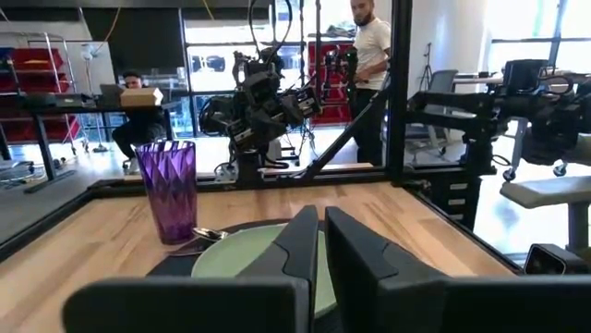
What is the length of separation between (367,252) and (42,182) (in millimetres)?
4295

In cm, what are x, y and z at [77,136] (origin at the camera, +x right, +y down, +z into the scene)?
(-295.7, -44.2, 396.3)

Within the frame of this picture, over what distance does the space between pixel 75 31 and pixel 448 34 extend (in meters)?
4.583

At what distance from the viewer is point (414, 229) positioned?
0.505 m

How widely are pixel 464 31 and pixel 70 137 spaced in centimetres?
521.4

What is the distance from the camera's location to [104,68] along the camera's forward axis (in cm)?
361.2

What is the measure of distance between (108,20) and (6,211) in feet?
7.713

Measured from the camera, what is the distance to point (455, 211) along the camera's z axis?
0.797m

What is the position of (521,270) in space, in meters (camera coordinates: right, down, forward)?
(0.288, 0.130, 0.382)

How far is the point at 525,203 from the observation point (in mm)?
653

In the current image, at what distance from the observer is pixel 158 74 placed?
3674mm

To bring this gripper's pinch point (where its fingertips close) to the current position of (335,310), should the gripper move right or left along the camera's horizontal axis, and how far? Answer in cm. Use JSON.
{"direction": "right", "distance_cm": 3.1}

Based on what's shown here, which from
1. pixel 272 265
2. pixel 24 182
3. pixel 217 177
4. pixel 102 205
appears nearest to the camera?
pixel 272 265

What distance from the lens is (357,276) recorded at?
7.0 cm

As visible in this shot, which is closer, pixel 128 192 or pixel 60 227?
pixel 60 227

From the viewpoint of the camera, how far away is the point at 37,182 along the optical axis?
10.914 feet

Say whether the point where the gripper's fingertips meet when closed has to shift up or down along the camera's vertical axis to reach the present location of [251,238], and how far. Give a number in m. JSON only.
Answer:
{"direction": "down", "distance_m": 0.087}

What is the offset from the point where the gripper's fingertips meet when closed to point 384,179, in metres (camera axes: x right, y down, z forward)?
(0.213, 0.008, 0.660)

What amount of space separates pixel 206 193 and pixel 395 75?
0.521 m

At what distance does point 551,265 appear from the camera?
0.335 m

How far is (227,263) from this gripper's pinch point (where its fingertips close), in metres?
0.329

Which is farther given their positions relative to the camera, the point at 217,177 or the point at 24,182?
the point at 24,182

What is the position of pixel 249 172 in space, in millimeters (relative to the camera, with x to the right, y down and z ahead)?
(-118, 7, 735)

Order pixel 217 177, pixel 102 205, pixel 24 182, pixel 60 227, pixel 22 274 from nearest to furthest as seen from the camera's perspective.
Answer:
pixel 22 274 < pixel 60 227 < pixel 102 205 < pixel 217 177 < pixel 24 182

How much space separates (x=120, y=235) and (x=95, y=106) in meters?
3.079

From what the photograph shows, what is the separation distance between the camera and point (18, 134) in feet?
11.893
